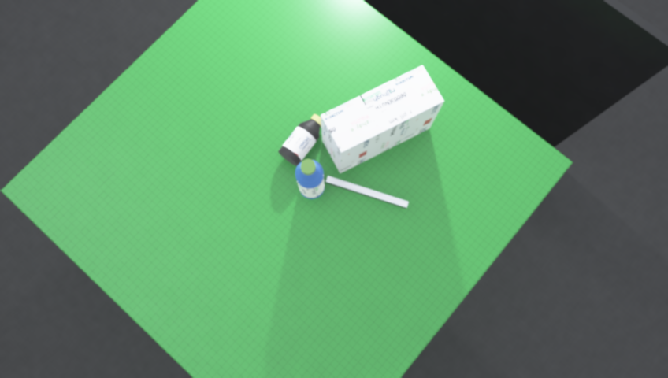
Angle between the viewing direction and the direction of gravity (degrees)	13°
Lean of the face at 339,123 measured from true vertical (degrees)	90°
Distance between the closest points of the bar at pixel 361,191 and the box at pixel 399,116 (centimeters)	2 centimetres
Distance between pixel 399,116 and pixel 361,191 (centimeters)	21 centimetres
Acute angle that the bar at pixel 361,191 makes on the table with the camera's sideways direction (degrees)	18°
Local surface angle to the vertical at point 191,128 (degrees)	90°
